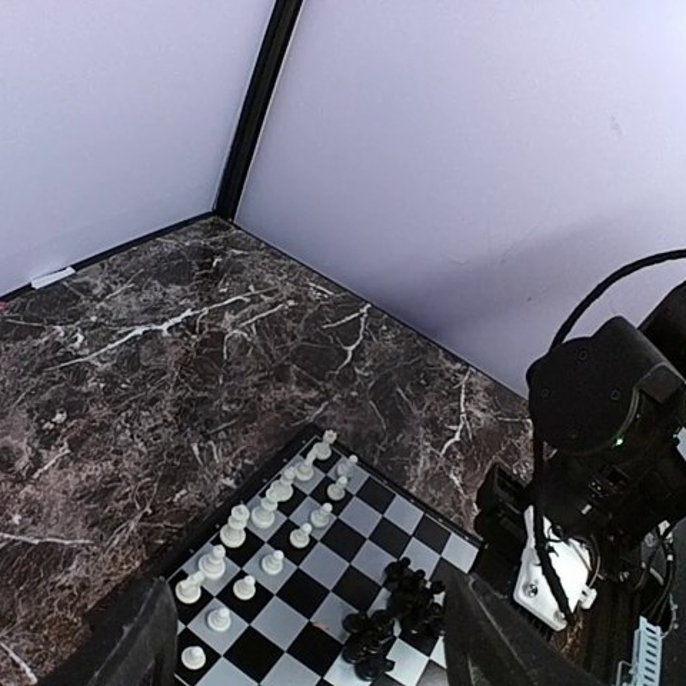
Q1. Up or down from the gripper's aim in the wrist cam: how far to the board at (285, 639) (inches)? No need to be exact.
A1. down: 9 inches

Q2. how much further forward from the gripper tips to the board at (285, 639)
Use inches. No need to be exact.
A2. 5 inches

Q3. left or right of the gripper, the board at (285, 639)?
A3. left

